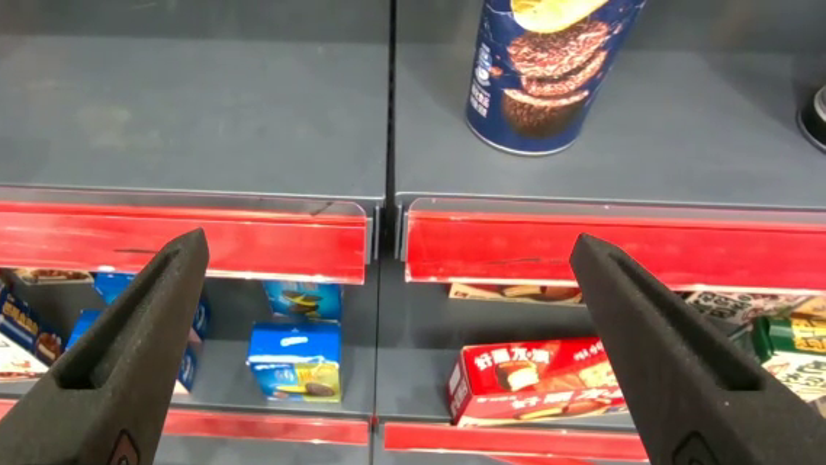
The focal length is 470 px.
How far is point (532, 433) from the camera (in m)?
0.581
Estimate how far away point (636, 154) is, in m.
0.266
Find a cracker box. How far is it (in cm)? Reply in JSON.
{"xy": [527, 379], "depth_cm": 50.1}
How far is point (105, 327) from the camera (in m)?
0.086
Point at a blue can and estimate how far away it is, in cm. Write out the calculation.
Position in the image: (550, 41)
Opposite edges: (475, 61), (601, 80)
Apparent span = √((601 - 475)² + (80 - 61)²) = 127 px
Real span ≈ 6.2 cm
Distance from the camera = focal length · real span / apparent span = 470 · 6.2 / 127 = 22.9 cm
